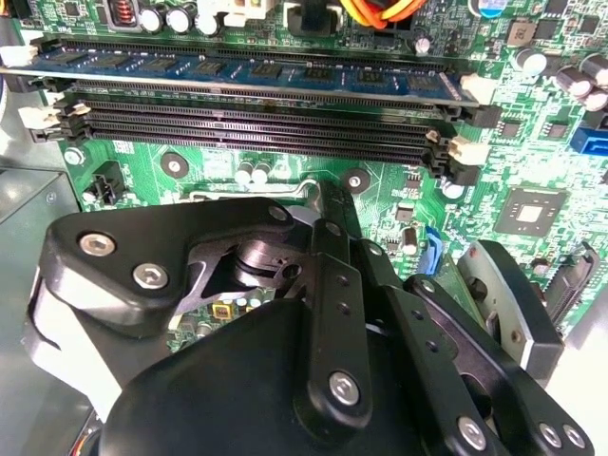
Input: Need to know the nearer one: the spot at (403, 82) or the spot at (110, 281).
Output: the spot at (110, 281)
Input: From where this photo was taken, how far away is the spot at (225, 111)?
Output: 13.7 cm
Input: depth of the spot at (196, 35)
Output: 12.8 cm
